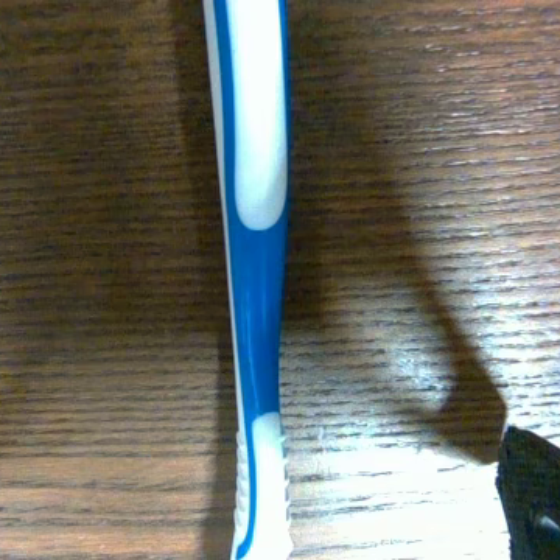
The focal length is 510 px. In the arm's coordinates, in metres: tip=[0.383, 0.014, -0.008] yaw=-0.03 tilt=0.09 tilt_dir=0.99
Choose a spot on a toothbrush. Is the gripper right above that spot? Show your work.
Toothbrush: at (245, 22)
Going straight down, the gripper lands at: (219, 451)
Error right in the picture ≈ 0.003 m
Error up in the picture ≈ 0.074 m
Picture right, in the arm's axes = (cos(yaw), sin(yaw)) = (cos(-0.03), sin(-0.03)) = (1.000, -0.030)
Picture up, in the arm's axes = (-sin(yaw), cos(yaw)) = (0.030, 1.000)
Move = error right · picture right + error up · picture up = 0.003 · (1.000, -0.030) + 0.074 · (0.030, 1.000) = (0.005, 0.074) m
Goal = tip + move = (0.383, 0.014) + (0.005, 0.074) = (0.388, 0.088) m
Distance to move = √(0.005² + 0.074²) = 0.074 m
Lined up (within 0.02 m)? 0.074 ≥ 0.02, so no
